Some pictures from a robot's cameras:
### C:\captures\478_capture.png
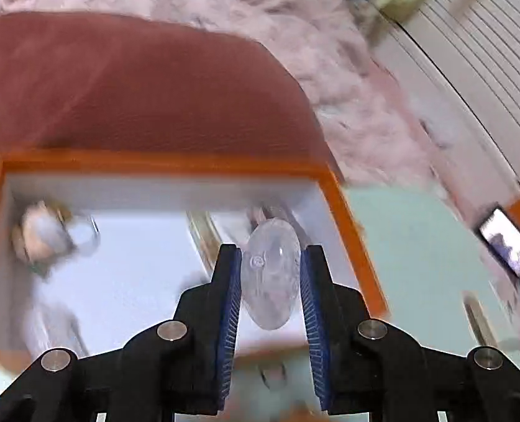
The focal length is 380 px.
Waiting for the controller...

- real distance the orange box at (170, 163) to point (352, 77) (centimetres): 48
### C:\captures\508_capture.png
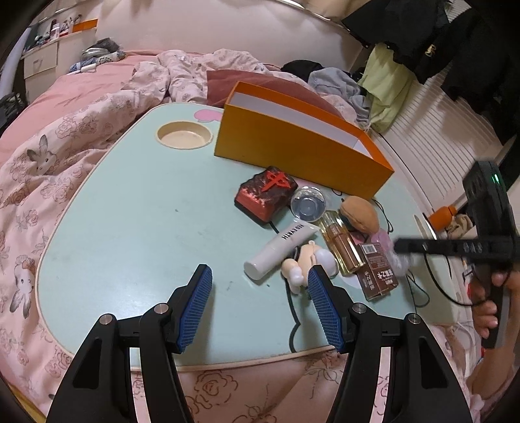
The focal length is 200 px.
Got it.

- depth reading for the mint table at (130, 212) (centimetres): 14
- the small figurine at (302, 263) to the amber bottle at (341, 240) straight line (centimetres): 7
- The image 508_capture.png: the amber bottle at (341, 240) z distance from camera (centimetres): 18
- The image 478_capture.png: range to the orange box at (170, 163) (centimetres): 25
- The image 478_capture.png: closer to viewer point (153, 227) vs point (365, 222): point (153, 227)
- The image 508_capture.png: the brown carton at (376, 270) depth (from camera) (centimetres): 17
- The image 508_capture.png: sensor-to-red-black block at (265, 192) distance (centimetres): 17
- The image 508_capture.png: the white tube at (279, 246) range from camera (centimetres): 15
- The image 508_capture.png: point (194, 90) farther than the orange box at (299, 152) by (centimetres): 23
